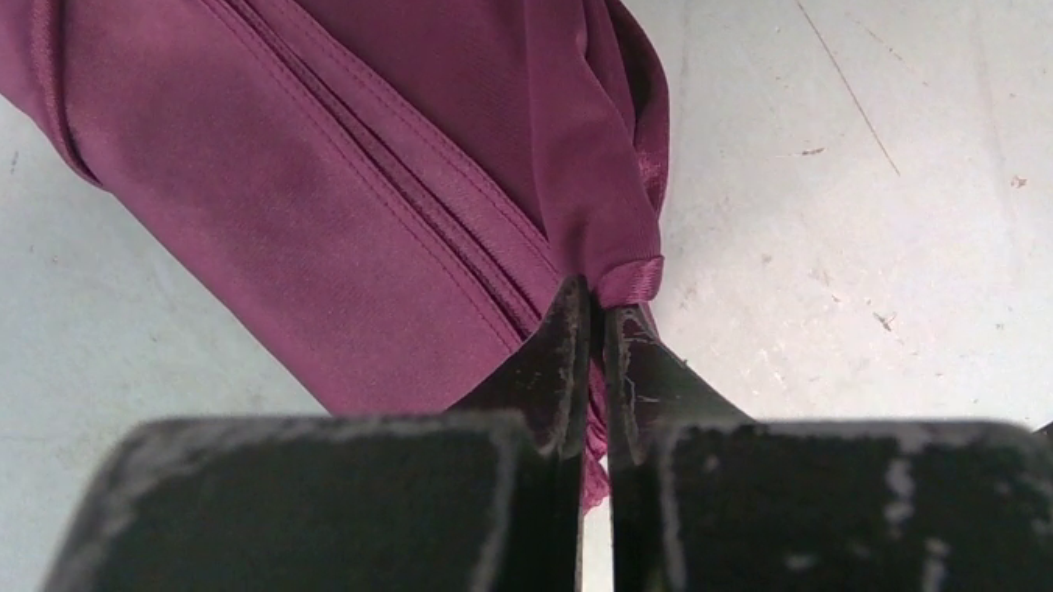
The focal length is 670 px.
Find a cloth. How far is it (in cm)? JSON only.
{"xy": [362, 108], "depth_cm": 20.9}
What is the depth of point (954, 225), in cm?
20.6
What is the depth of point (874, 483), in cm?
3.2
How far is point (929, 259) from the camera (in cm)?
20.8
